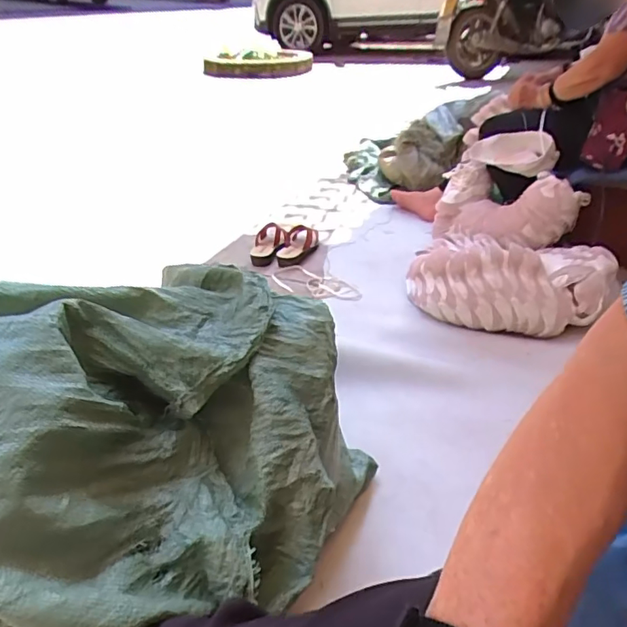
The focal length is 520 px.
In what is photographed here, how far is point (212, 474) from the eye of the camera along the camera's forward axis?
55.2 centimetres

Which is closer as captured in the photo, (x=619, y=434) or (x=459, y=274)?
(x=619, y=434)

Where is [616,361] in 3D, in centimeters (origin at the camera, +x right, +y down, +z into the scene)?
(14.2, 2.2, 24.1)

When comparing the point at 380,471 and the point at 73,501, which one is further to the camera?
the point at 380,471

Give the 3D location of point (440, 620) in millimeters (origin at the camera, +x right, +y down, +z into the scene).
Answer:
(52, 125, 209)

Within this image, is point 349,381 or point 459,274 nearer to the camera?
point 349,381

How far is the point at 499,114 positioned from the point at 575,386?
63.87 inches

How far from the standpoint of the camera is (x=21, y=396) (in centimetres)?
40.3

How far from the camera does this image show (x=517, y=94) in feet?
5.240

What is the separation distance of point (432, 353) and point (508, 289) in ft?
0.743

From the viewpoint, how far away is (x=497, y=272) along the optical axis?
1.171 metres

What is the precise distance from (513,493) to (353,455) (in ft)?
2.070

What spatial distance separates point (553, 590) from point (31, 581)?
338 mm

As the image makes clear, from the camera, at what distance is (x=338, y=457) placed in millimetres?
805

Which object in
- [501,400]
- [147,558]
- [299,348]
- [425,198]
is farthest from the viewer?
[425,198]

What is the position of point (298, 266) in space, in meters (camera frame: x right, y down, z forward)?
(-0.045, -0.144, 1.559)

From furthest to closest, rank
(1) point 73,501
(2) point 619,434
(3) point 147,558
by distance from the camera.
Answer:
(3) point 147,558, (1) point 73,501, (2) point 619,434

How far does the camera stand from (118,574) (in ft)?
1.434

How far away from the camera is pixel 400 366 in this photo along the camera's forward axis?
3.651 ft

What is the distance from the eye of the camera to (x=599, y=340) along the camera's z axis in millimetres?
254

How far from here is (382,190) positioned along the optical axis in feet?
7.197

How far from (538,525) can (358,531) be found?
606 millimetres

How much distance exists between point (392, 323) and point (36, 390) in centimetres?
95.8
